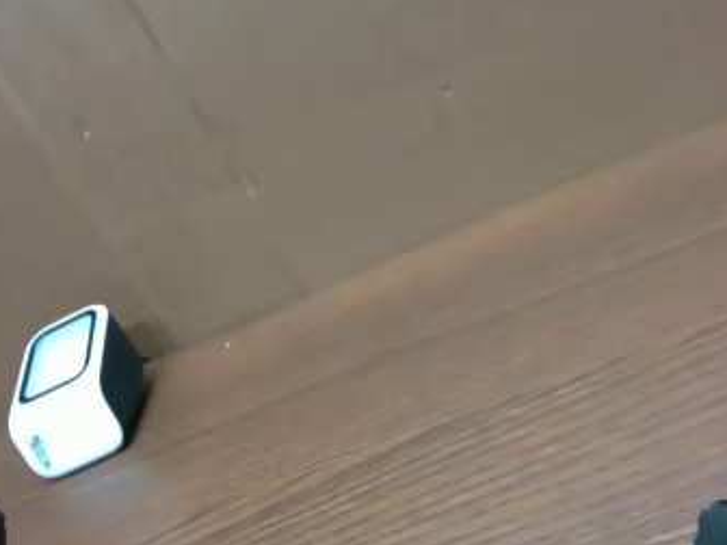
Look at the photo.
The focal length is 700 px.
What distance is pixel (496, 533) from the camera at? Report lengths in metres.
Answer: Pixel (496, 533) sits about 0.326 metres away.
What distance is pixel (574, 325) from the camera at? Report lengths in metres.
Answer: Pixel (574, 325) sits about 0.434 metres away.
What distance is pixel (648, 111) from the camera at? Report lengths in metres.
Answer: Pixel (648, 111) sits about 0.580 metres away.
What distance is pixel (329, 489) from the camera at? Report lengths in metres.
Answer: Pixel (329, 489) sits about 0.408 metres away.
